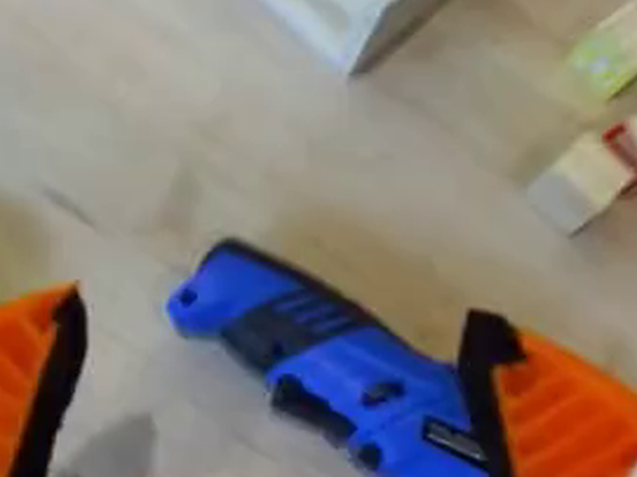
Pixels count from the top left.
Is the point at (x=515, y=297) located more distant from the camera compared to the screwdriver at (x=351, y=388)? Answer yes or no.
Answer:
Yes.
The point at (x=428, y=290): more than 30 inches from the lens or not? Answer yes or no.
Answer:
No.
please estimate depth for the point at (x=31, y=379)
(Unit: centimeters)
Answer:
17.2 centimeters.
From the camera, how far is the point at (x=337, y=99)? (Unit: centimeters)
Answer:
41.6 centimeters.
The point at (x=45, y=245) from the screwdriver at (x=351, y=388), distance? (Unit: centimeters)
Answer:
14.2 centimeters.
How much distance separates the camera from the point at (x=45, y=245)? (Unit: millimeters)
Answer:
358 millimeters.
